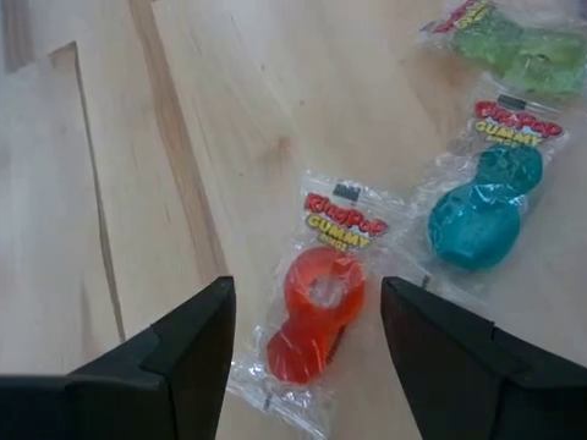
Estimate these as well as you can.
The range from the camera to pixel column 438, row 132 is 0.142 meters.
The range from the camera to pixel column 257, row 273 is 0.137 meters.
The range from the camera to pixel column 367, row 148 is 0.145 meters.
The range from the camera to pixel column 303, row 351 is 0.119 meters.
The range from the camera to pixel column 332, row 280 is 0.128 meters.
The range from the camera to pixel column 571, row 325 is 0.114 meters.
